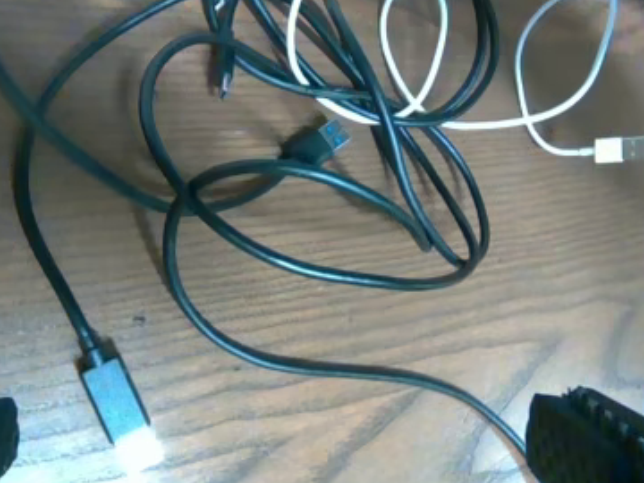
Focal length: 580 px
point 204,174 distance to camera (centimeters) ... 22.2
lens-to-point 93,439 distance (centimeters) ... 19.6
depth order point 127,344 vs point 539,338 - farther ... point 539,338
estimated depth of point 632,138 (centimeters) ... 43.6
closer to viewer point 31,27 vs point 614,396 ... point 31,27
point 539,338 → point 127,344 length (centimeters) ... 23.6
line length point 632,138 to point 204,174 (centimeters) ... 34.8
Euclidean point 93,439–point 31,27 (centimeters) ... 14.9
